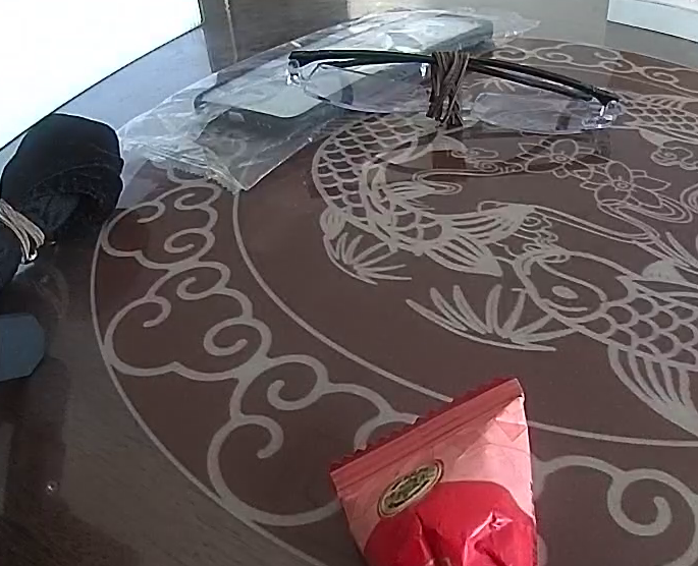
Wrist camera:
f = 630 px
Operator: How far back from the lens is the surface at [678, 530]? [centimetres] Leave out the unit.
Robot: 11.9
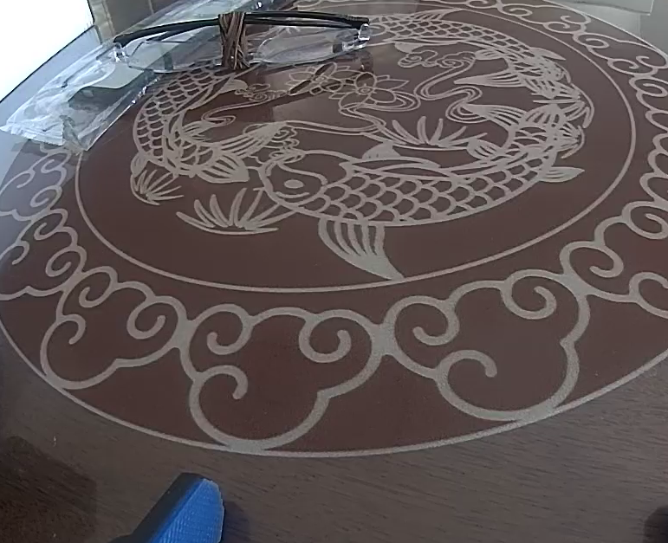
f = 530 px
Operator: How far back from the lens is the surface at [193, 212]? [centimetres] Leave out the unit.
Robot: 20.5
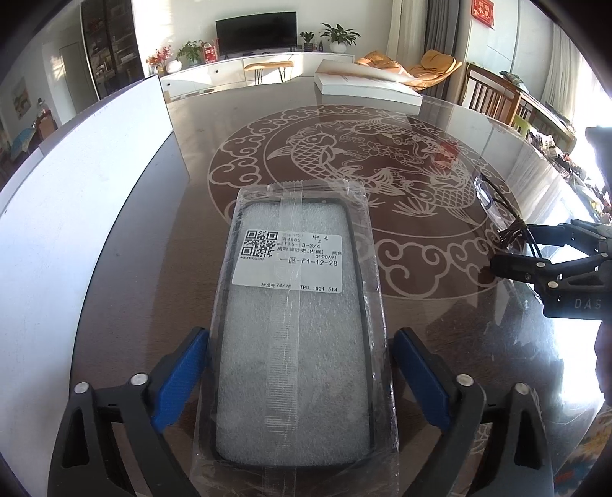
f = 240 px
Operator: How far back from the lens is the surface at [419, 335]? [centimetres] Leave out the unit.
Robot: 11.9
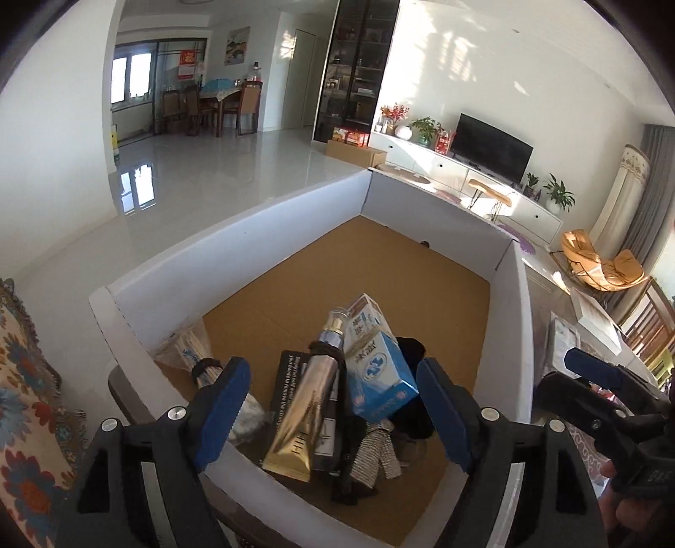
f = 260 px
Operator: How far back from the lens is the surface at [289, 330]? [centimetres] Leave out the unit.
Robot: 28.2
